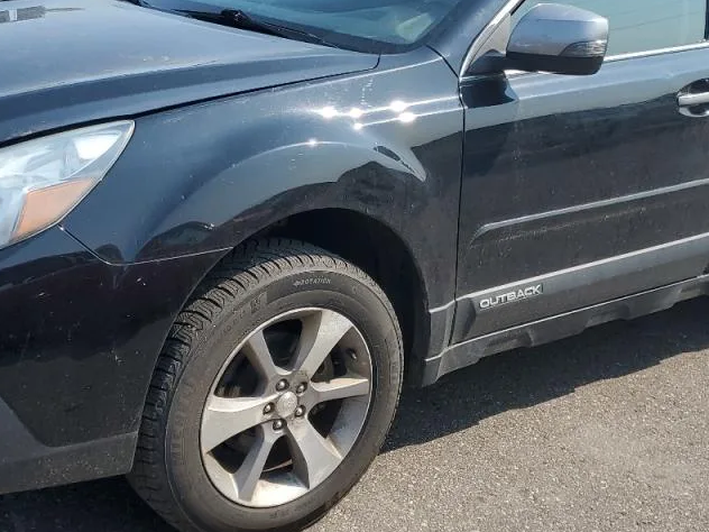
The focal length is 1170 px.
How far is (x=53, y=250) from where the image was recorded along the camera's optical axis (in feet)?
8.16

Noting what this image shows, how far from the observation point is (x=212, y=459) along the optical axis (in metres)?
2.85

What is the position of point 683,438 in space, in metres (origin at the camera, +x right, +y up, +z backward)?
(1.07, -0.56, -3.84)

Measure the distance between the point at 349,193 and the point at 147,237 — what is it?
574 mm

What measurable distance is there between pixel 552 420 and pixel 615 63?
46.5 inches

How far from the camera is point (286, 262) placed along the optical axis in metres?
2.84

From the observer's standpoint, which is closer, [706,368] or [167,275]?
[167,275]

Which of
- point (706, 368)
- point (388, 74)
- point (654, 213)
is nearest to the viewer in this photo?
point (388, 74)

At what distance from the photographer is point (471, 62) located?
320 cm

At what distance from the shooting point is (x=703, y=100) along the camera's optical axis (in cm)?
375

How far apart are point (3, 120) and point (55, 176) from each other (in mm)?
181

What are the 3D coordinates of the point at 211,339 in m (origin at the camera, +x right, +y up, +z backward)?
(-0.33, -0.17, -2.72)

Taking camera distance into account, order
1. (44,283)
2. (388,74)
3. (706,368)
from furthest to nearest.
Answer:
(706,368), (388,74), (44,283)

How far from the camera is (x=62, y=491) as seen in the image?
3210mm

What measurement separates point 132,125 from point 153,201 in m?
0.19

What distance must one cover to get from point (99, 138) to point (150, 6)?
1.36 meters

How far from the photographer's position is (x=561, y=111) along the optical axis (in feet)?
11.1

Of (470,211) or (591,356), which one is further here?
(591,356)

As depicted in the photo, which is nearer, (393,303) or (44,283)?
(44,283)

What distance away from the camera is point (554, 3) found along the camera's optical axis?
3265mm

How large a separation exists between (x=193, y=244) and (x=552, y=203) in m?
1.23

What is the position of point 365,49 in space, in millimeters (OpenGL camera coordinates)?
(29, 592, -3199)

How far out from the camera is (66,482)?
267 centimetres
